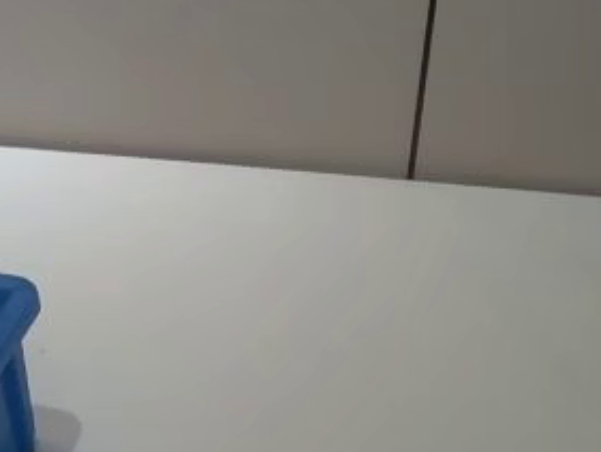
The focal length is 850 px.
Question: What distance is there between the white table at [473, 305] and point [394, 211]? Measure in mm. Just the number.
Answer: 103

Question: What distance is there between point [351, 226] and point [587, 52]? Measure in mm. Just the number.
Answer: 170

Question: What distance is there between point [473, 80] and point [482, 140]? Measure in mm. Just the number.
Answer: 39

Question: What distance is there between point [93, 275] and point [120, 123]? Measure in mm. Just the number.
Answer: 156

